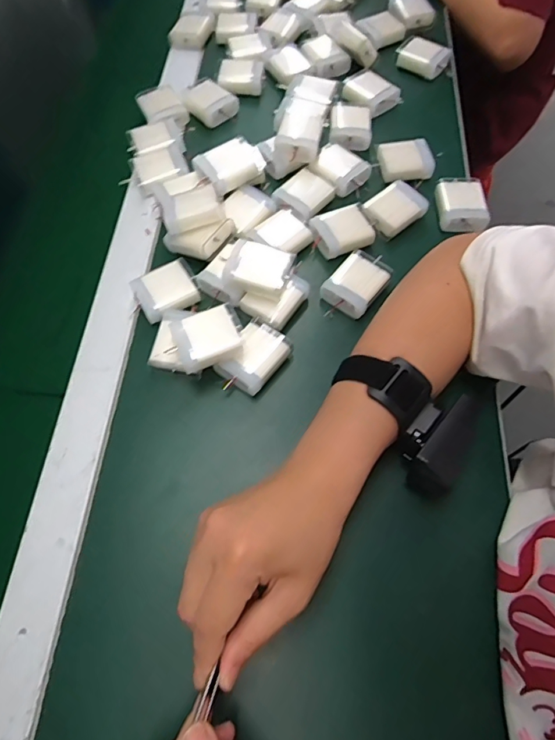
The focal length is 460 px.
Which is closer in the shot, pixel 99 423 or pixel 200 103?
pixel 99 423

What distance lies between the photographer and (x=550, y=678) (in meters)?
0.245

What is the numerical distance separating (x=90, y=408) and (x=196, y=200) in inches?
7.74

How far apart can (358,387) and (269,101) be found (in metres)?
0.386

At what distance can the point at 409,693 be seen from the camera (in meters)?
0.300

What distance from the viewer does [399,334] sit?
33.1 cm

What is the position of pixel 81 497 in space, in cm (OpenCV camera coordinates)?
(-14.0, 9.1, 33.0)

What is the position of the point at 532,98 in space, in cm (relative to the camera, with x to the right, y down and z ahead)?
(41.6, -44.3, 75.3)

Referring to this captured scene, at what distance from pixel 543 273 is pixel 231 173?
28.0 cm

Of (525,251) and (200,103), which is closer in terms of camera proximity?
(525,251)

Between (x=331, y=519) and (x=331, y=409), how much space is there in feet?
0.236

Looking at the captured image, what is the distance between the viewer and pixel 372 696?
11.84 inches

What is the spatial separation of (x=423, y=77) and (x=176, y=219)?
0.358 meters

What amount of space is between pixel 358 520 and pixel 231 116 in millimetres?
425

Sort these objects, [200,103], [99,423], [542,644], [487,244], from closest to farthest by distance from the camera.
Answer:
[542,644], [487,244], [99,423], [200,103]

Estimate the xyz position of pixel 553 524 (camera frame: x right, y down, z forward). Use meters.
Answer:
(0.166, 0.093, 0.277)

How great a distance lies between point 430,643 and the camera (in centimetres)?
31.0

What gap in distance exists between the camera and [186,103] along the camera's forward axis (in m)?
0.499

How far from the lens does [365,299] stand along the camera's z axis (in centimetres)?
38.2

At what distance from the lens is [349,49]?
1.704ft

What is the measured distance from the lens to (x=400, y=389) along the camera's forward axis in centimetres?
29.9

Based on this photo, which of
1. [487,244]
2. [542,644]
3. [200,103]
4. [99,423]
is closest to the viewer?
[542,644]

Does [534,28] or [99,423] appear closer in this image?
[99,423]
